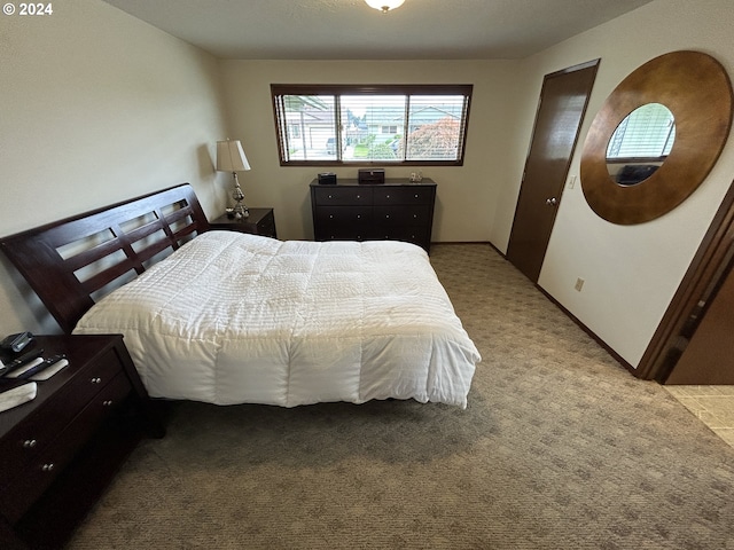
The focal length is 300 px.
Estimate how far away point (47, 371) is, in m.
1.18
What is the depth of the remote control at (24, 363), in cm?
120.4
